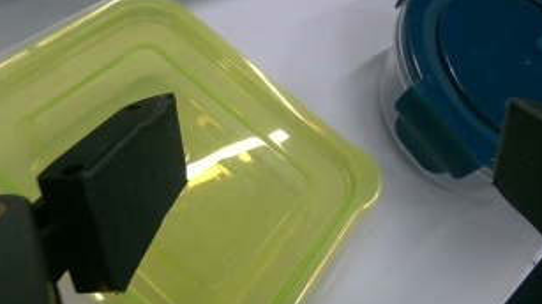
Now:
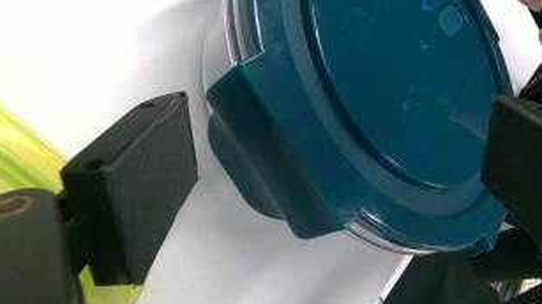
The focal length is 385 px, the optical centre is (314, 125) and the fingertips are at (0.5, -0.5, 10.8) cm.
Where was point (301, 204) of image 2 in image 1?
[456, 159]
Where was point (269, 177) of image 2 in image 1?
[435, 145]
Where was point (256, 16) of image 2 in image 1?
[415, 61]
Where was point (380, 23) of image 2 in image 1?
[491, 54]
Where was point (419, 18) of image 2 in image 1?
[520, 45]
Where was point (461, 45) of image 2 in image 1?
out of view
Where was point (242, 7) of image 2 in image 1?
[407, 58]
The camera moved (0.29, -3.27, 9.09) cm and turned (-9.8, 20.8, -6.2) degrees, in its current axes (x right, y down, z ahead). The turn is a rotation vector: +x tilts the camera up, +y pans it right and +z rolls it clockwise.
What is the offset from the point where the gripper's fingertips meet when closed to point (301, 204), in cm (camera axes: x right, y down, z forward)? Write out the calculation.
Same point in image 1: (456, 159)
Lens distortion: small
Corrected for the turn = (456, 159) rotated by (9.8, -20.8, 6.2) degrees = (309, 99)
Parallax in y = 99 - 204 = -105 px
Pixels from centre = 99 - 125 = -26 px
Depth = (focal length · move down - pixels from centre · move ahead) / parallax = (385 · (-3.27) - (-26) · 9.09) / (-105) = (-1258.95 - (-236.34)) / (-105) = -1022.61 / (-105) = 9.7 cm
Right of the camera = (x - centre x) · depth / focal length = (301 - 314) · 9.7 / 385 = -0.3 cm
Down from the camera = (y - centre y) · depth / focal length = (204 - 125) · 9.7 / 385 = 2.0 cm
Offset = (right, down, depth) - fingertips = (-0.3, 2.0, 9.7) - (0.5, -0.5, 10.8) = (-0.8, 2.5, -1.1) cm
If I closed now, would that point be between the fingertips? no
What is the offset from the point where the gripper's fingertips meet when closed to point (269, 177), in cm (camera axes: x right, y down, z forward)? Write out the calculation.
Same point in image 1: (435, 145)
Lens distortion: small
Corrected for the turn = (435, 145) rotated by (9.8, -20.8, 6.2) degrees = (292, 84)
Parallax in y = 84 - 177 = -93 px
Pixels from centre = 84 - 125 = -41 px
Depth = (focal length · move down - pixels from centre · move ahead) / parallax = (385 · (-3.27) - (-41) · 9.09) / (-93) = (-1258.95 - (-372.69)) / (-93) = -886.26 / (-93) = 9.5 cm
Right of the camera = (x - centre x) · depth / focal length = (269 - 314) · 9.5 / 385 = -1.1 cm
Down from the camera = (y - centre y) · depth / focal length = (177 - 125) · 9.5 / 385 = 1.3 cm
Offset = (right, down, depth) - fingertips = (-1.1, 1.3, 9.5) - (0.5, -0.5, 10.8) = (-1.6, 1.8, -1.3) cm
If I closed now, would that point be between the fingertips? maybe
